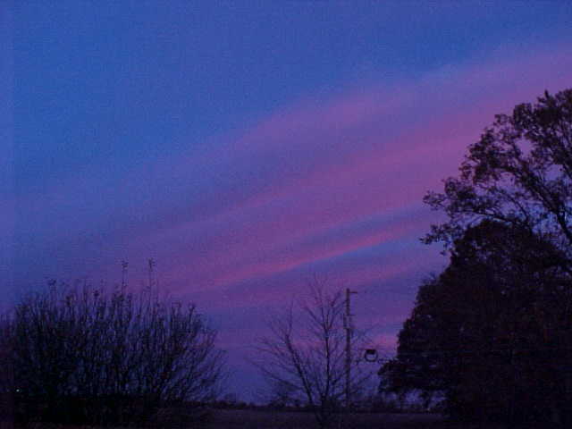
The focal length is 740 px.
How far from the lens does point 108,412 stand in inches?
705

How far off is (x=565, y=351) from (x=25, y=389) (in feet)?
66.1

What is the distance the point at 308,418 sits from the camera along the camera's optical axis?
2092cm

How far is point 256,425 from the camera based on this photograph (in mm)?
24359

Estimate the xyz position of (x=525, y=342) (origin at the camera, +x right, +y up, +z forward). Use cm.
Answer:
(935, -500, 2894)

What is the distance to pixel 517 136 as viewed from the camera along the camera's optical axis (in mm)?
28359

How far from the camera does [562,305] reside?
91.0 ft

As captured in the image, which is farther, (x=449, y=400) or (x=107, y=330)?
(x=449, y=400)

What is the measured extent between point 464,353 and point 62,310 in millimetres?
20400

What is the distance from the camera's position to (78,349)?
17.8m

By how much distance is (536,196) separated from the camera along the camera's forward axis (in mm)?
28391

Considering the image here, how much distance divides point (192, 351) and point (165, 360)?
2.18ft

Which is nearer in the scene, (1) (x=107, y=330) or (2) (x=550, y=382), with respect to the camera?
(1) (x=107, y=330)

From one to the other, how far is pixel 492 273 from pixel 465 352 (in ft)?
14.1

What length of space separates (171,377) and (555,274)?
16.9 metres

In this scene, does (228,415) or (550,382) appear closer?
(228,415)

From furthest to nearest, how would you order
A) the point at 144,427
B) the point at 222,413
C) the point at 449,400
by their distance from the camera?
the point at 449,400, the point at 222,413, the point at 144,427

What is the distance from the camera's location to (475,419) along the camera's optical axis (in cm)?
3369

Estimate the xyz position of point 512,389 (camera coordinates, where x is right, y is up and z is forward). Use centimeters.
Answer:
(907, -700, 2973)

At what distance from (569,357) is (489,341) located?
10.3ft

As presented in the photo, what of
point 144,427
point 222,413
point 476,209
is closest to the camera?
point 144,427

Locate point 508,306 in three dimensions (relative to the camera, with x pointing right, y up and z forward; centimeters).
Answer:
(882, -362, 2936)

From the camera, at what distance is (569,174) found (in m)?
27.6
